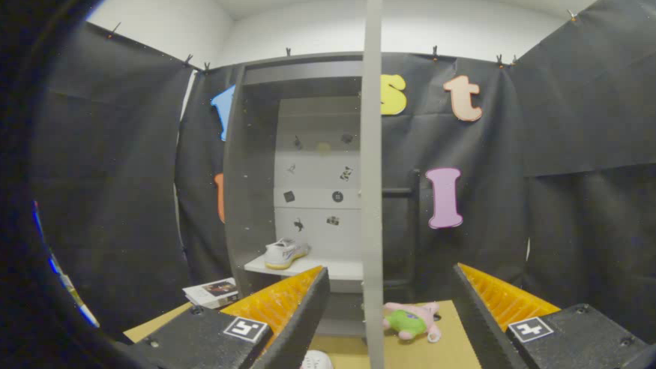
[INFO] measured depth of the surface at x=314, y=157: 835 millimetres
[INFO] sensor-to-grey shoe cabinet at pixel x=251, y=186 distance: 710 millimetres
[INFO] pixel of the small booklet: x=211, y=292
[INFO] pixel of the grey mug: not in this picture
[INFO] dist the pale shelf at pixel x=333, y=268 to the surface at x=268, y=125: 565 millimetres
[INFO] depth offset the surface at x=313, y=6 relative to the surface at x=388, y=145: 381 millimetres
